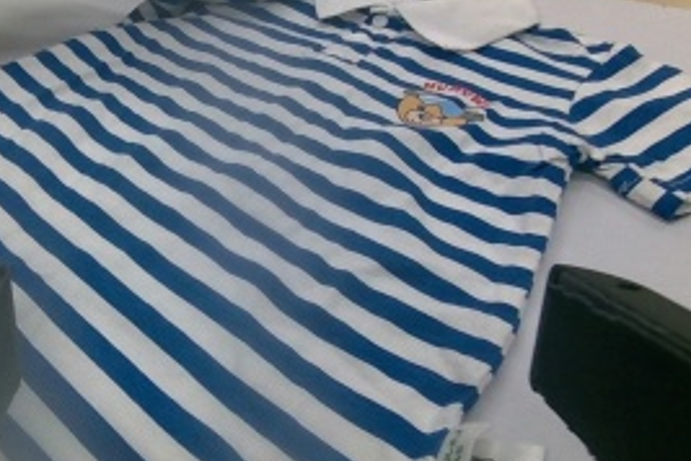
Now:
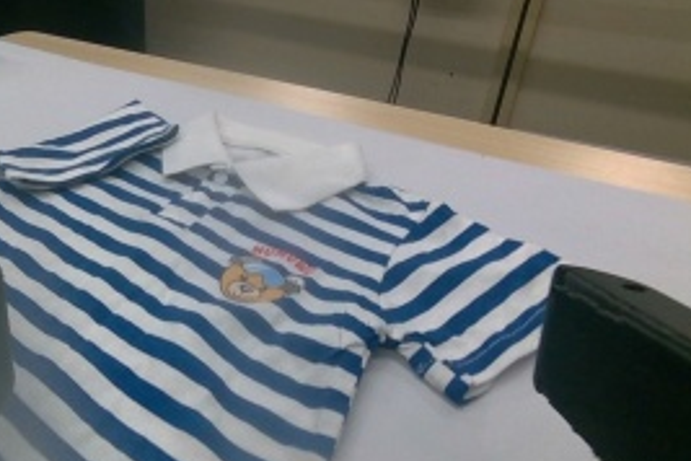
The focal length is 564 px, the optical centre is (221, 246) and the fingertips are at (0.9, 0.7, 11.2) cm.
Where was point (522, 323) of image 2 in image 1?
out of view
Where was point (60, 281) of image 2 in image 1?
[236, 106]
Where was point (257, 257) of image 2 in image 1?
[430, 91]
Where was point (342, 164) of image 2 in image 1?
[514, 6]
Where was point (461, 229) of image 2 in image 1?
[650, 71]
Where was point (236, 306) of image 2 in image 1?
[422, 129]
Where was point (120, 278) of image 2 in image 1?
[295, 105]
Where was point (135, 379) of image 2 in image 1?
[332, 186]
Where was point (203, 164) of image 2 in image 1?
[361, 7]
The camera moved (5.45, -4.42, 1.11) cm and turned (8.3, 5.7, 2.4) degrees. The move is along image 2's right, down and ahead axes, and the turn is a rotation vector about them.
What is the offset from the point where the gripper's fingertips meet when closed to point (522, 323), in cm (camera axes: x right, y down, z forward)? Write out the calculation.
In image 1: out of view, so can't triangulate
Estimated depth ≈ 23.8 cm
Right of the camera = (x - centre x) · depth / focal length = (522 - 221) · 23.8 / 564 = 12.7 cm
Down from the camera = (y - centre y) · depth / focal length = (323 - 246) · 23.8 / 564 = 3.2 cm
Offset = (right, down, depth) - fingertips = (12.7, 3.2, 23.8) - (0.9, 0.7, 11.2) = (11.8, 2.5, 12.6) cm
Between the fingers? no
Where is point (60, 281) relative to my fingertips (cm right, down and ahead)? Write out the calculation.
In image 1: (236, 106)
Lens distortion: small
Without the rotation = (236, 106) rotated by (-8.3, -5.7, -2.4) degrees = (176, 191)
Parallax in x = 176 - 60 = 116 px
Pixels from centre = 176 - 221 = -45 px
Depth = (focal length · move right - pixels from centre · move ahead) / parallax = (564 · 5.45 - (-45) · 1.11) / 116 = (3073.8 - (-49.95)) / 116 = 3123.75 / 116 = 26.9 cm
Right of the camera = (x - centre x) · depth / focal length = (60 - 221) · 26.9 / 564 = -7.7 cm
Down from the camera = (y - centre y) · depth / focal length = (281 - 246) · 26.9 / 564 = 1.7 cm
Offset = (right, down, depth) - fingertips = (-7.7, 1.7, 26.9) - (0.9, 0.7, 11.2) = (-8.6, 1.0, 15.7) cm
Between the fingers? no
